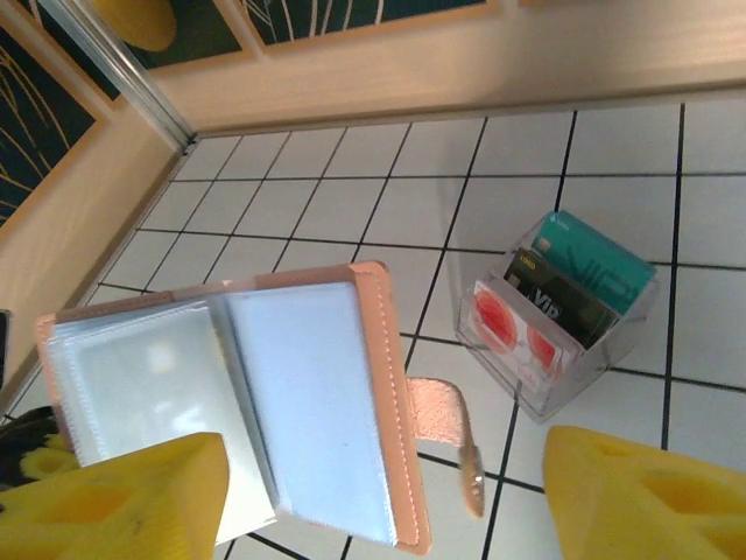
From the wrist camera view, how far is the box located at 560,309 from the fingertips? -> It's 28.1 cm.
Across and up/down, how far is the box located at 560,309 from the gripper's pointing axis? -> It's 13.5 cm to the right and 9.5 cm down in the gripper's frame.
